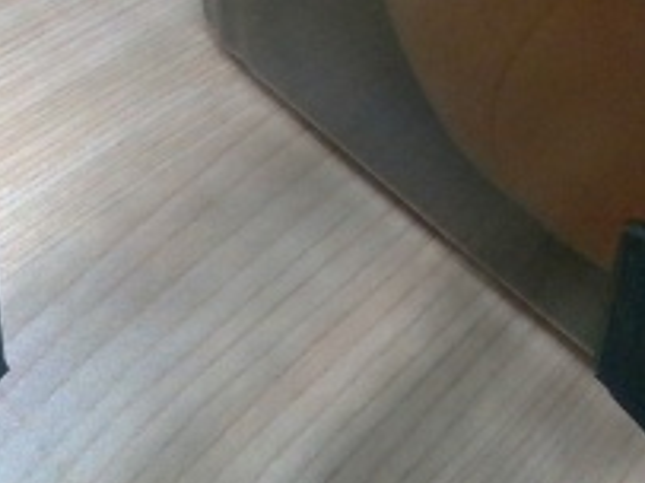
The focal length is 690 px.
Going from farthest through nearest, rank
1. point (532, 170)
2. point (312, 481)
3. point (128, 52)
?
point (128, 52) → point (312, 481) → point (532, 170)

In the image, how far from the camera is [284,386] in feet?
0.466

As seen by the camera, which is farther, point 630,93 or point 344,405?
point 344,405

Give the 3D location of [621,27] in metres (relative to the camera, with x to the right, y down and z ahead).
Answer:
(0.036, -0.026, 0.088)

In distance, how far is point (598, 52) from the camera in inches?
3.62

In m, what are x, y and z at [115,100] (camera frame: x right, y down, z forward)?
(-0.053, -0.036, 0.169)

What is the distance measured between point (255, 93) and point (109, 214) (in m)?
0.050

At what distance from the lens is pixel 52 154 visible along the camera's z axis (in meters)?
0.159

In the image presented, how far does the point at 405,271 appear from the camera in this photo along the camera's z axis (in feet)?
0.520

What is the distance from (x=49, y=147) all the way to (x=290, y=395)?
82mm

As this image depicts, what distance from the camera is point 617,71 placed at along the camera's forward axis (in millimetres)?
92

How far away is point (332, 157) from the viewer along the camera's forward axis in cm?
17.0

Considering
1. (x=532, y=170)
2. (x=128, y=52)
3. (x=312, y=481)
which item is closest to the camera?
(x=532, y=170)

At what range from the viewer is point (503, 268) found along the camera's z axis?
153 mm

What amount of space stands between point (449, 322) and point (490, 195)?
0.100 ft

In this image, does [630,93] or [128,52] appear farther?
[128,52]

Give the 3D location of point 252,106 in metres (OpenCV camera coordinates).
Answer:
(-0.018, -0.034, 0.174)

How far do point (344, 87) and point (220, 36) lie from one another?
4.4cm

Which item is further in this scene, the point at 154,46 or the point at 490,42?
the point at 154,46

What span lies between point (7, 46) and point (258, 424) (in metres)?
0.118

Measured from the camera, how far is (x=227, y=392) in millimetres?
139

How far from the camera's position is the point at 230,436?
13.5cm

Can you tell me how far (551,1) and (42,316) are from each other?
0.111m
